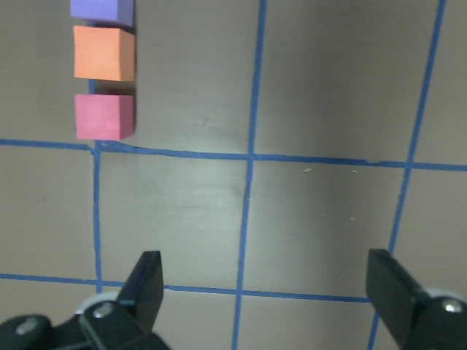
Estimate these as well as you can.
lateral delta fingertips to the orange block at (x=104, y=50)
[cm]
18.0 centimetres left.
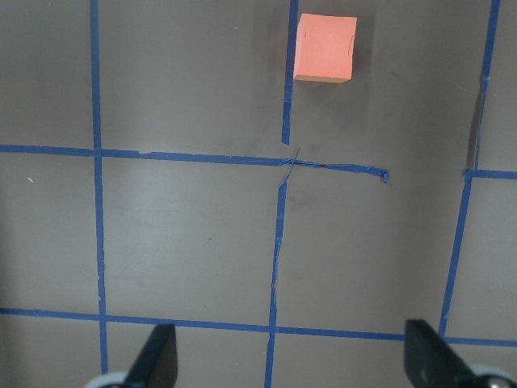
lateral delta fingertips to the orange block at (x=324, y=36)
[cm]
5.4 centimetres right.
